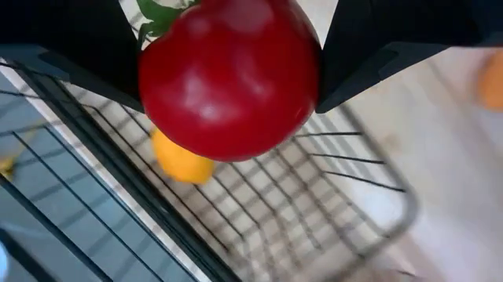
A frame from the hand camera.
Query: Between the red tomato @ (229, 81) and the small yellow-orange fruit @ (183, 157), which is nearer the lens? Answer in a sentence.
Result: When the small yellow-orange fruit @ (183, 157) and the red tomato @ (229, 81) are compared by distance to the camera, the closer is the red tomato.
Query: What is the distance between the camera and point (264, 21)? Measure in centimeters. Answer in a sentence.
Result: From where the picture was taken, point (264, 21) is about 7.6 cm away.
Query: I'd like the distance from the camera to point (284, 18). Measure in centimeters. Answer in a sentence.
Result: The distance from the camera to point (284, 18) is 7.9 cm.
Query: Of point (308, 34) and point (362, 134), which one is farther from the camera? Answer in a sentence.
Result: Measured from the camera, the farther of point (362, 134) and point (308, 34) is point (362, 134).
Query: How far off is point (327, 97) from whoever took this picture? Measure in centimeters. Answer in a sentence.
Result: In this image, the depth of point (327, 97) is roughly 8.9 cm.
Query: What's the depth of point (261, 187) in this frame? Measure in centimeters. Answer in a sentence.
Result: Point (261, 187) appears at a camera distance of 31.2 cm.
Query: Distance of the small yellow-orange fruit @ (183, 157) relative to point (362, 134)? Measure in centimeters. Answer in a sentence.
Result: The real-world distance between point (362, 134) and the small yellow-orange fruit @ (183, 157) is approximately 20.9 cm.
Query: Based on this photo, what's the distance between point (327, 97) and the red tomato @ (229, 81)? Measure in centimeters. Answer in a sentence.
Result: The direct distance between point (327, 97) and the red tomato @ (229, 81) works out to 3.7 cm.
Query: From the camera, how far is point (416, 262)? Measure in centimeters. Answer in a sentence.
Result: The distance between the camera and point (416, 262) comes out to 33.3 cm.
